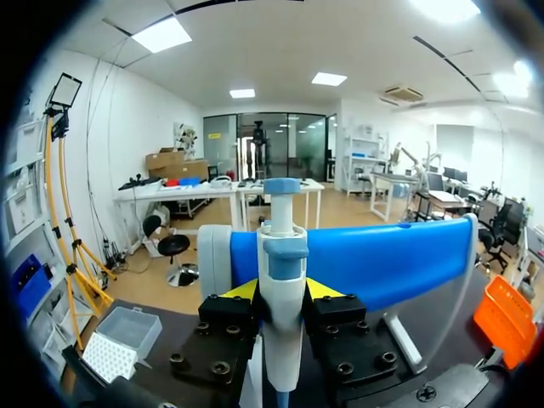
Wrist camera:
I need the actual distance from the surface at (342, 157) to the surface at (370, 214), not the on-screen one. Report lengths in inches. ~77.1 in
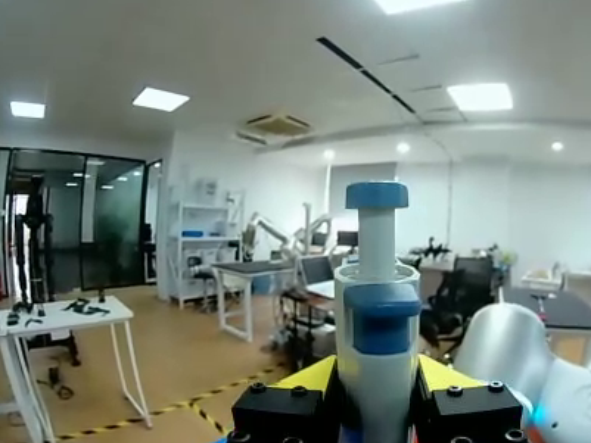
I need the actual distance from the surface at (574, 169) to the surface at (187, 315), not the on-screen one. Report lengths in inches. ~241.0 in
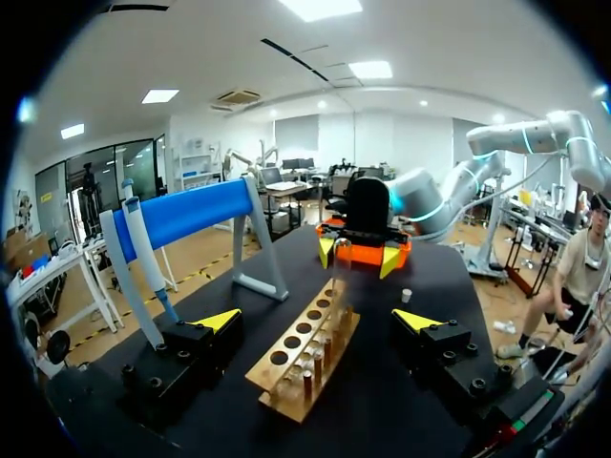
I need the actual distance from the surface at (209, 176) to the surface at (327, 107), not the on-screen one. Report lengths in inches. ~133.0 in
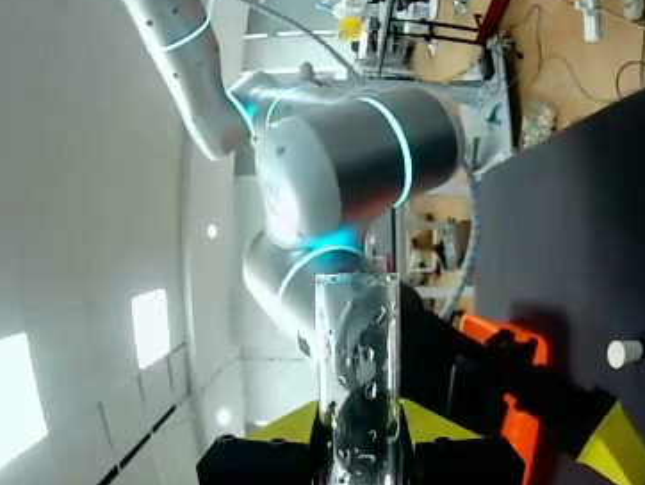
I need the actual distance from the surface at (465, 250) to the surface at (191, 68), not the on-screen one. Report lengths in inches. ~78.7 in
